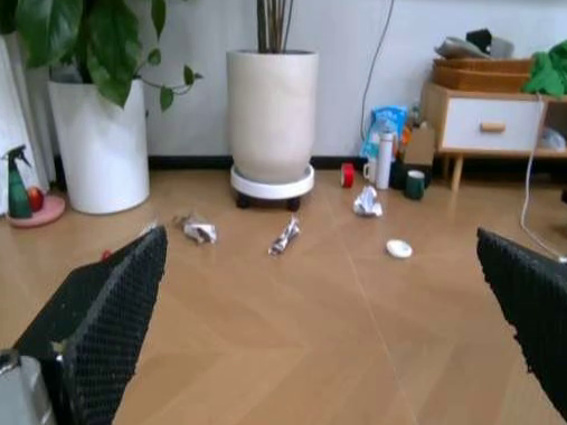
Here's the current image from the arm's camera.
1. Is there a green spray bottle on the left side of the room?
Yes, there is.
2. Distance of pixel (421, 49) from the lens?
1.92 m
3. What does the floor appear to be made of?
Wood or wood-look flooring
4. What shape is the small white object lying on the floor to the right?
Round and flat
5. The tube at (285, 235) is how far from the camera?
1.33 m
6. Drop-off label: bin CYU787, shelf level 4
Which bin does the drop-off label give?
CYU787
